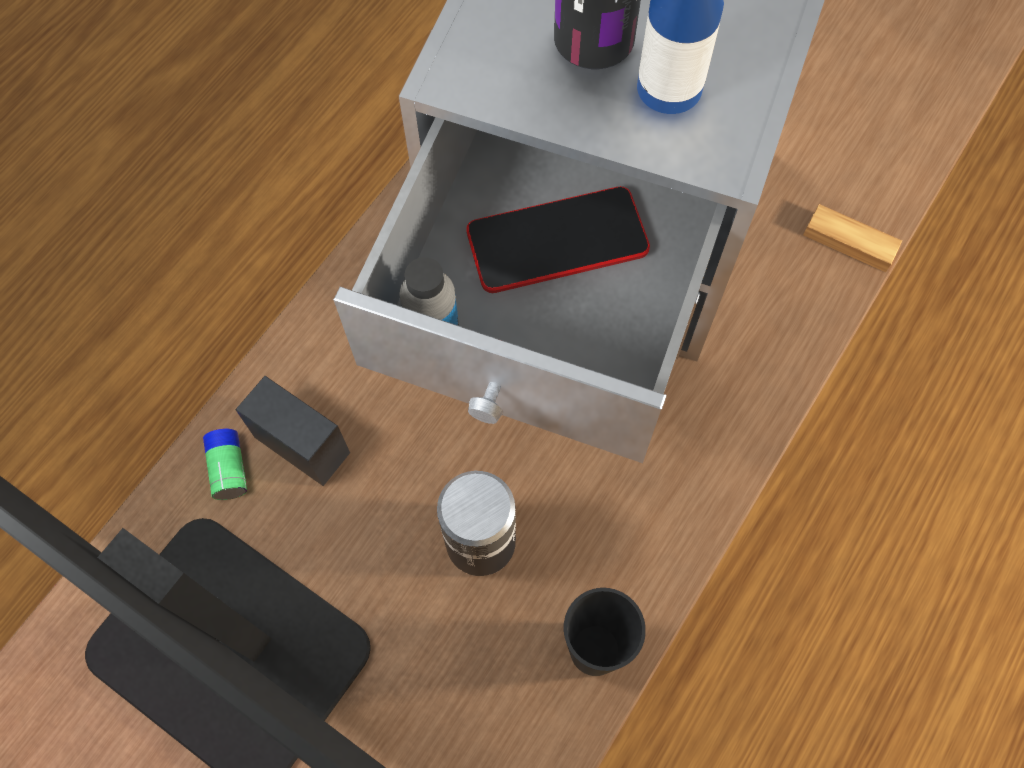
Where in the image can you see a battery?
(224, 464)

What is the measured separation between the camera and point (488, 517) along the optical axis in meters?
0.875

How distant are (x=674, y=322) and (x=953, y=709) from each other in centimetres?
111.0

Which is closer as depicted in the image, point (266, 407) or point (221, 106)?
point (266, 407)

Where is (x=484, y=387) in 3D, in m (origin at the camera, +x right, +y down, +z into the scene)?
(-0.022, 0.003, 0.833)

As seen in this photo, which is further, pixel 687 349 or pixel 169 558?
pixel 687 349

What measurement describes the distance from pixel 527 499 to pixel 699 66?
0.434m

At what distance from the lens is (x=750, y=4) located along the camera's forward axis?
868 mm

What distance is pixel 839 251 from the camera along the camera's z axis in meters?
1.109

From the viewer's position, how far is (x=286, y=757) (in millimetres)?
909

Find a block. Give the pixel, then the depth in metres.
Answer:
[852,238], 1.095 metres

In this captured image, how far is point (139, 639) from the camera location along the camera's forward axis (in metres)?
0.949

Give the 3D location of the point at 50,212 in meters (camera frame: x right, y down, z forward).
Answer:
(-0.900, -0.335, 2.041)

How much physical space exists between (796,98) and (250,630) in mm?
819

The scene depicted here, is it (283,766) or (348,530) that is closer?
(283,766)

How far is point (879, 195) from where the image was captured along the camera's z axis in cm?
113.7

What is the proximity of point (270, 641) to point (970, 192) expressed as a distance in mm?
1678

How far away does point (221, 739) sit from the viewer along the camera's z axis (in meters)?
0.915

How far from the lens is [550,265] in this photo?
3.019 ft
